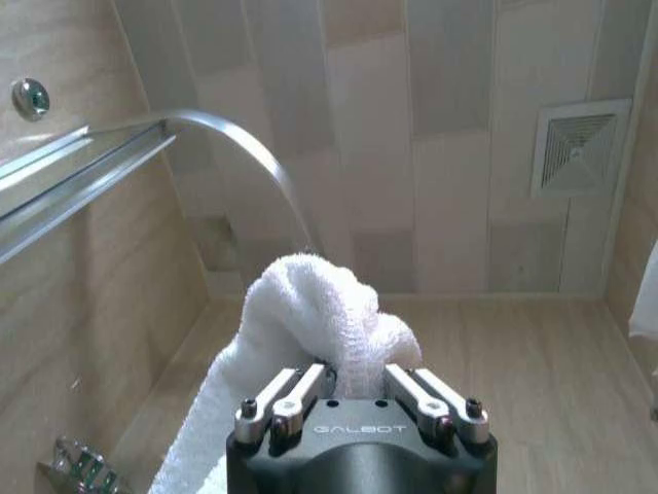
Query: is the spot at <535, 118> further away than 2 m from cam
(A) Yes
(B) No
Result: (B) No
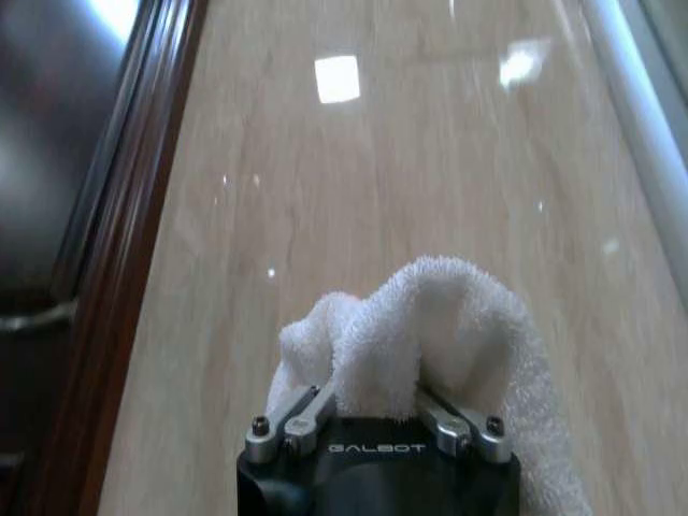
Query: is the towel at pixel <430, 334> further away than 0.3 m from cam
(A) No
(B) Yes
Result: (A) No
